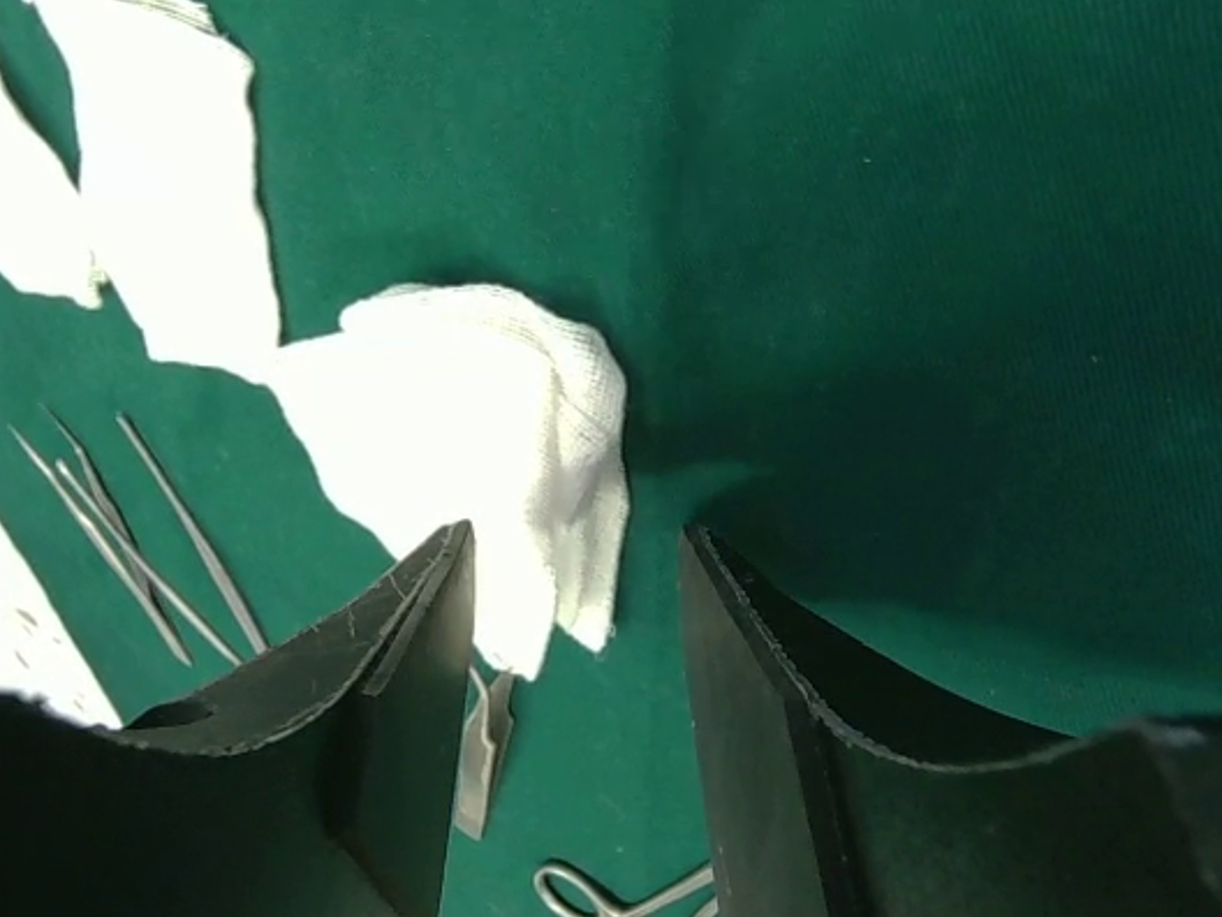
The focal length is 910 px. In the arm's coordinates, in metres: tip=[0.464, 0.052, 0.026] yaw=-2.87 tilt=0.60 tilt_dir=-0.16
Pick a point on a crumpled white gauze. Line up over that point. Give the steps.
Crumpled white gauze: pixel (484, 411)
Going straight down, the gripper lands at: (605, 512)
Offset right in the image ≈ -0.016 m
Offset up in the image ≈ 0.021 m
Image right, in the arm's axes = (cos(yaw), sin(yaw)) = (cos(-2.87), sin(-2.87)) = (-0.963, -0.268)
Image up, in the arm's axes = (-sin(yaw), cos(yaw)) = (0.268, -0.963)
Move = offset right * image right + offset up * image up = -0.016 * (-0.963, -0.268) + 0.021 * (0.268, -0.963) = (0.021, -0.016) m
Goal = tip + move = (0.464, 0.052) + (0.021, -0.016) = (0.485, 0.036) m
Length of the move = sqrt(0.021^2 + (-0.016)^2) = 0.026 m
Lined up before moving (within 0.02 m)? 0.026 >= 0.02, so no
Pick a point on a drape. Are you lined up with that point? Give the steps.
Drape: pixel (982, 214)
Going straight down, the gripper lands at: (605, 512)
Offset right in the image ≈ 0.045 m
Offset up in the image ≈ 0.062 m
Image right, in the arm's axes = (cos(yaw), sin(yaw)) = (cos(-2.87), sin(-2.87)) = (-0.963, -0.268)
Image up, in the arm's axes = (-sin(yaw), cos(yaw)) = (0.268, -0.963)
Move = offset right * image right + offset up * image up = 0.045 * (-0.963, -0.268) + 0.062 * (0.268, -0.963) = (-0.027, -0.072) m
Goal = tip + move = (0.464, 0.052) + (-0.027, -0.072) = (0.437, -0.020) m
Length of the move = sqrt((-0.027)^2 + (-0.072)^2) = 0.077 m
Lined up (within 0.02 m)? 0.077 >= 0.02, so no
